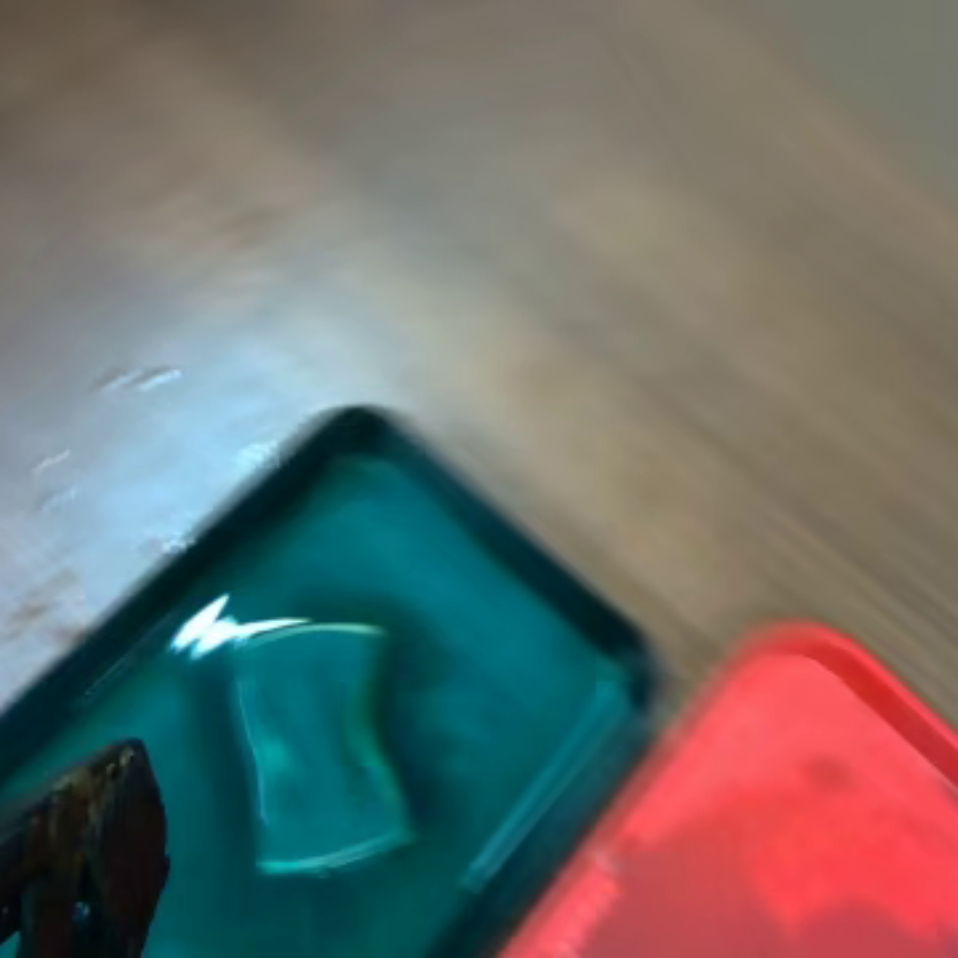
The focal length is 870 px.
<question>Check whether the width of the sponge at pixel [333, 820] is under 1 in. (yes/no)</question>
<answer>no</answer>
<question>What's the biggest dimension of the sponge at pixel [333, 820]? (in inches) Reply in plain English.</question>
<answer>My estimate is 3.8 in.</answer>
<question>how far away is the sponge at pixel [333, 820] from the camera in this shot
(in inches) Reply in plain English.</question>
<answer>Looks like 13.7 in.</answer>
